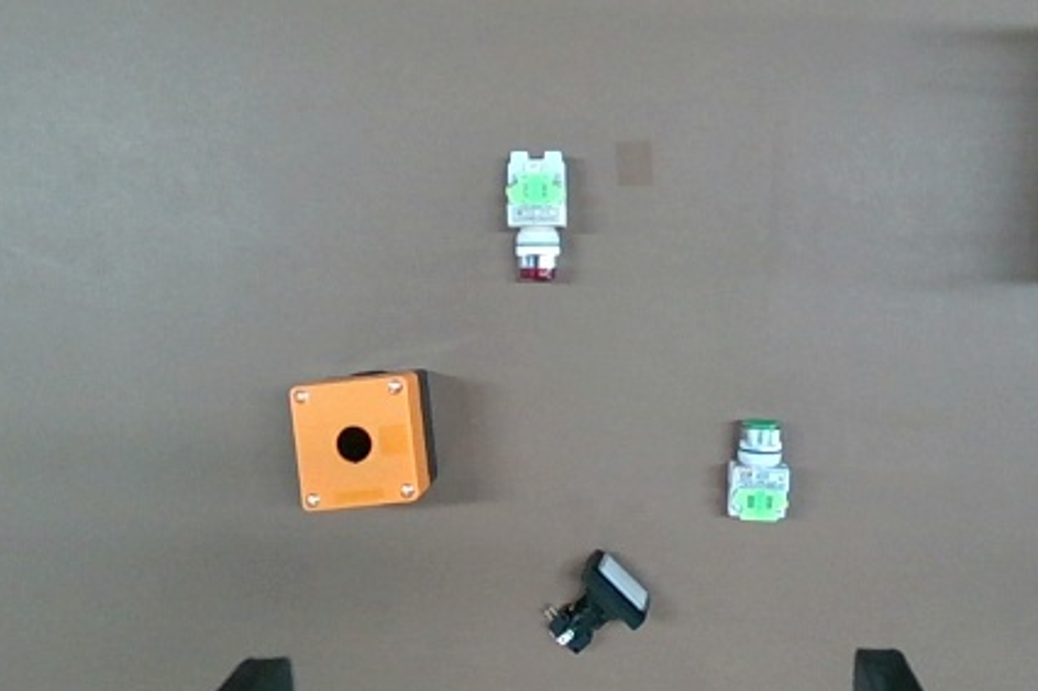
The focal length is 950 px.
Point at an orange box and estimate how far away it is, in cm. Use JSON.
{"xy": [365, 428], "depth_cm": 57.4}
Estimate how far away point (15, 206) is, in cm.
62.4
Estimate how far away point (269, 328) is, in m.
0.630
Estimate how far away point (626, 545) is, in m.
0.640
